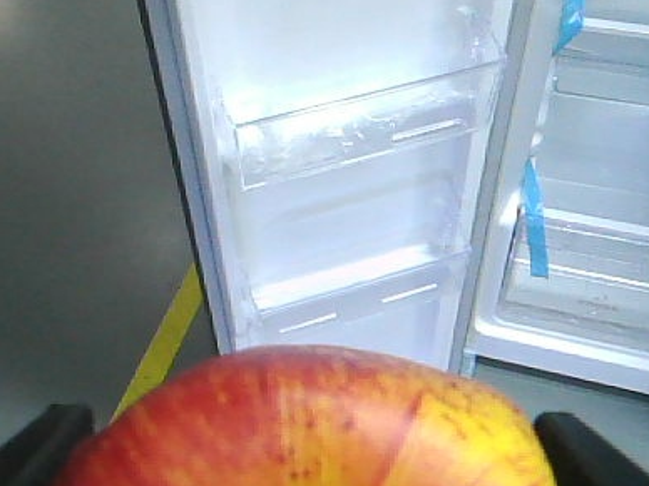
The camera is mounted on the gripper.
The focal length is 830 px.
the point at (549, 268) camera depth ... 4.2 feet
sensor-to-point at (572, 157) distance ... 5.0 feet
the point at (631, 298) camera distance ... 4.2 feet
